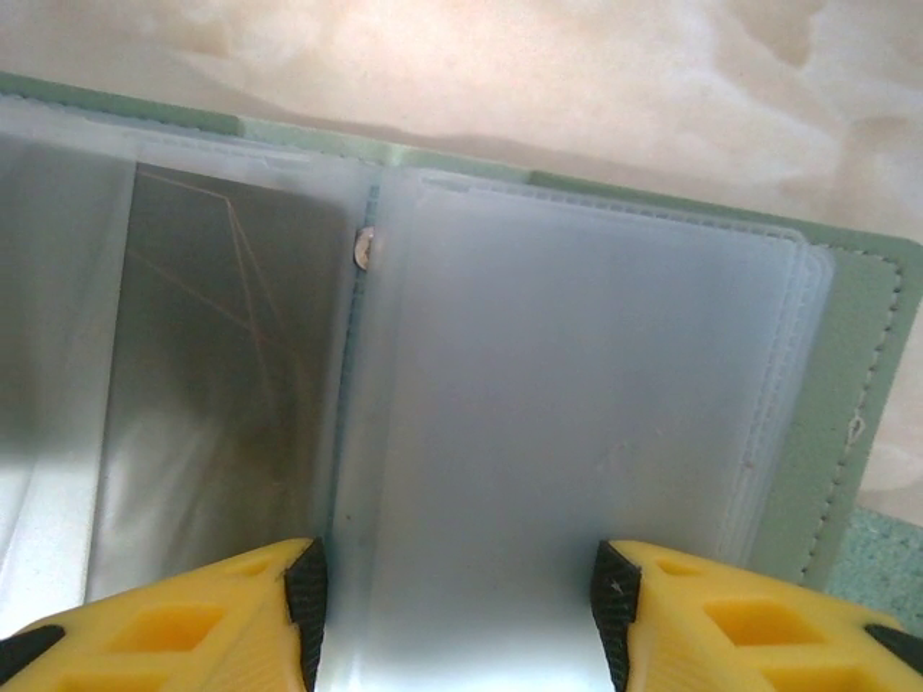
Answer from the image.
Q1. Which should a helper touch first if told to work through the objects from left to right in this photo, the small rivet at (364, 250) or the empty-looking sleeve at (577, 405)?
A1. The small rivet

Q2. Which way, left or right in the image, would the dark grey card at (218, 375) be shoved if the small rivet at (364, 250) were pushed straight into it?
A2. Left

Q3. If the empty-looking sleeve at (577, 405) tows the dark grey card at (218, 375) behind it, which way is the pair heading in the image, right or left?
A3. Right

